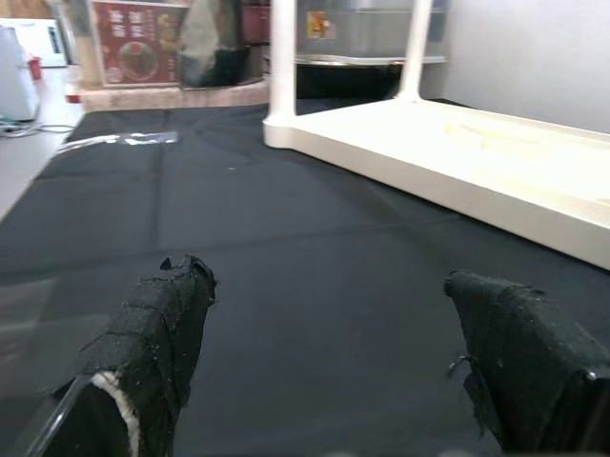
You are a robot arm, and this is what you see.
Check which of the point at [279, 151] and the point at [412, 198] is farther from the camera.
point at [279, 151]

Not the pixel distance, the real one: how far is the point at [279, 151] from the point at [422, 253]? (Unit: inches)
11.7

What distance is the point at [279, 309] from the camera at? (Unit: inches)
10.3

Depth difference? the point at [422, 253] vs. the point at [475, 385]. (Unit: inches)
9.4

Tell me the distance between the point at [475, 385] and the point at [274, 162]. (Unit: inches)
17.8

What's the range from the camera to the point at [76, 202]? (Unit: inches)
15.6

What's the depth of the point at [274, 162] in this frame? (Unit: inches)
20.3

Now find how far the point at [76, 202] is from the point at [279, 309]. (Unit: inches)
10.6

